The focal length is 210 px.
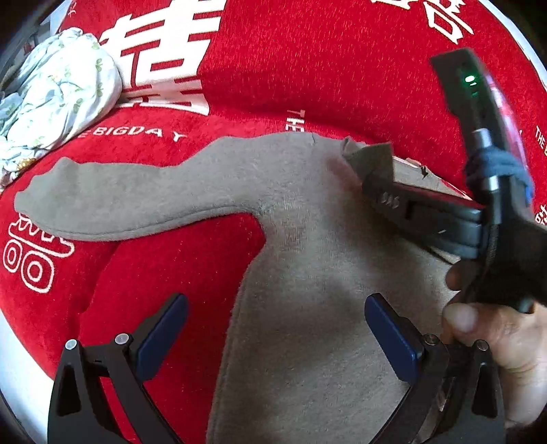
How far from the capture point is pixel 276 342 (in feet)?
0.396

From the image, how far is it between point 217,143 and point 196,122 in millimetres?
155

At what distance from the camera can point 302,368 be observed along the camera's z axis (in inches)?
4.46

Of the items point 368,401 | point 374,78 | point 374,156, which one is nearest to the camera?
point 368,401

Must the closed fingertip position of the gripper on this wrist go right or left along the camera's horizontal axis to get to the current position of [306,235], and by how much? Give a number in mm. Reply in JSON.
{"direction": "right", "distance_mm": 26}

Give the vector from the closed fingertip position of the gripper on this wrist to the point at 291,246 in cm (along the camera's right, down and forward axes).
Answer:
(1.2, -2.5, 2.9)

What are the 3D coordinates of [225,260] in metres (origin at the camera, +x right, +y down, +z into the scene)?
(-0.038, 0.020, 0.158)

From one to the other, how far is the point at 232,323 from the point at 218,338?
0.058 ft

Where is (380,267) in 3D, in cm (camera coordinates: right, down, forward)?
(9.3, 3.0, 16.8)

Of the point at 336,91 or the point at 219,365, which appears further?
the point at 336,91

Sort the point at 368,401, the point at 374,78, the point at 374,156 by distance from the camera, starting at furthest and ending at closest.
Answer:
the point at 374,78, the point at 374,156, the point at 368,401

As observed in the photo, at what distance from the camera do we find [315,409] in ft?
0.318

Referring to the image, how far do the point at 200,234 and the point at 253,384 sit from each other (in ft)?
0.404

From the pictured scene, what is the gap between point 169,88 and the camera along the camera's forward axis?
30.7 centimetres

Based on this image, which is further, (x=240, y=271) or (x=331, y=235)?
(x=331, y=235)

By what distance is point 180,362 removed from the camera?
0.114 meters

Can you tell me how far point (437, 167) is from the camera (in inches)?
12.76

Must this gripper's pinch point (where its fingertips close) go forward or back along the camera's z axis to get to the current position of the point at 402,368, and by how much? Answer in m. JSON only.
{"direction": "back", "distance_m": 0.071}

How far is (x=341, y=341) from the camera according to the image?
127mm

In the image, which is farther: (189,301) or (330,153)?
(330,153)

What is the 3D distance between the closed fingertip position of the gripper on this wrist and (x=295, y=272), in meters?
0.025

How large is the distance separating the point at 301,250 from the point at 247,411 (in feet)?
0.402

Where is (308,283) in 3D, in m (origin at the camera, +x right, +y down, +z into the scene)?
(0.024, 0.036, 0.148)

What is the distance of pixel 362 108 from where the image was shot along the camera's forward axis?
27.9cm

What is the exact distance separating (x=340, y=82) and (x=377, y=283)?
293 millimetres

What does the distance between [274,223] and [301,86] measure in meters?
0.251

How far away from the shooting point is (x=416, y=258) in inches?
7.07
